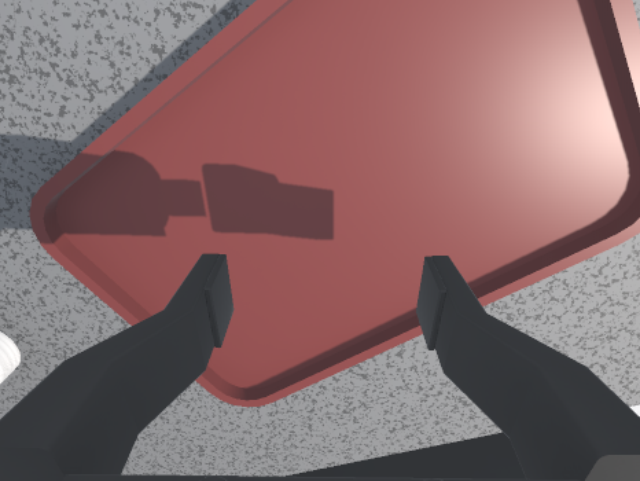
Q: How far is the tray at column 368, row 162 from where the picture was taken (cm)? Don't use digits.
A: fifteen centimetres
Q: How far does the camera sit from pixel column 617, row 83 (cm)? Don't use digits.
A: thirteen centimetres
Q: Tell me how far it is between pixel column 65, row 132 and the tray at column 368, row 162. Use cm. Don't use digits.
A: thirteen centimetres
